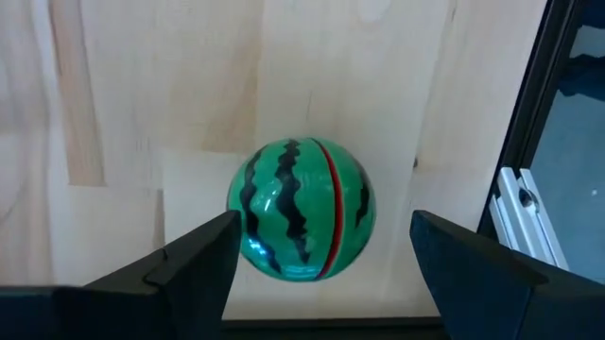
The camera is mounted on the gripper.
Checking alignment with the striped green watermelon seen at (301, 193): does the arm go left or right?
left
